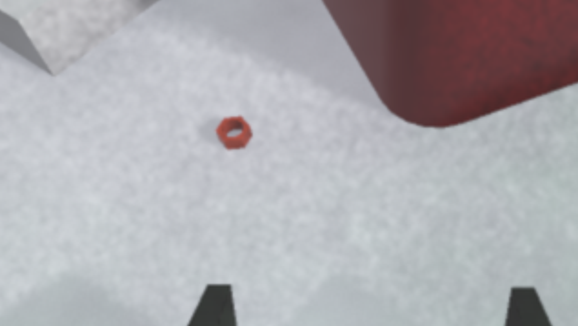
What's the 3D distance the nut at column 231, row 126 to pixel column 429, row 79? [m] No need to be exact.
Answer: roughly 0.07 m
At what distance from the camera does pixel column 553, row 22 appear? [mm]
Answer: roughly 163 mm
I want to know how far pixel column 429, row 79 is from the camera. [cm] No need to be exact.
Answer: roughly 17 cm
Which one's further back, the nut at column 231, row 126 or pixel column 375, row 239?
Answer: the nut at column 231, row 126
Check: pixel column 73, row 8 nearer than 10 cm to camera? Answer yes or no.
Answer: no
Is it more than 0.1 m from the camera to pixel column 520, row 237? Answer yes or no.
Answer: yes
